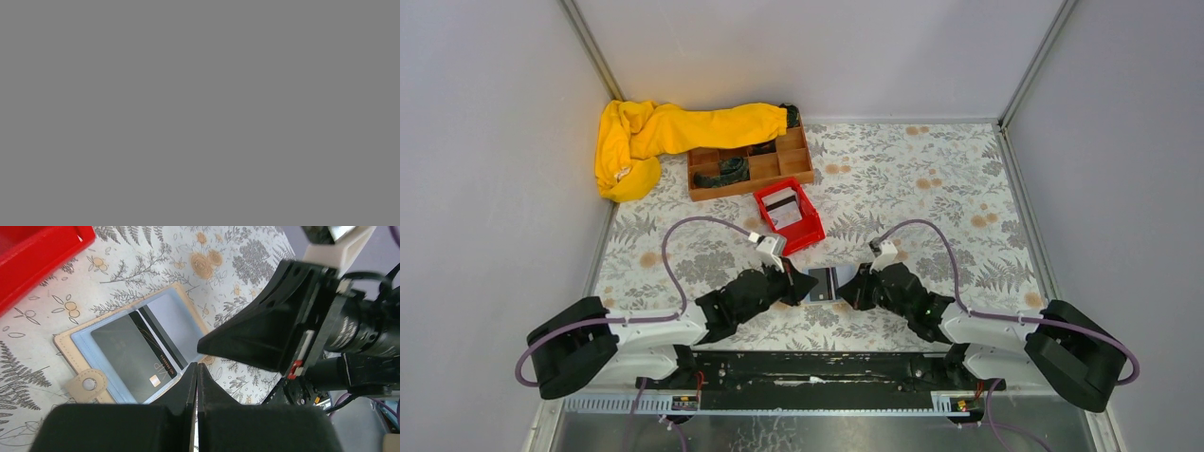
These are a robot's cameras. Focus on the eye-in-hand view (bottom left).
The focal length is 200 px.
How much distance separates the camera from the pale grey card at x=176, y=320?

254 millimeters

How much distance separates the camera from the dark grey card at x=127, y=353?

208 millimeters

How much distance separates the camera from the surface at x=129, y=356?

209 millimeters

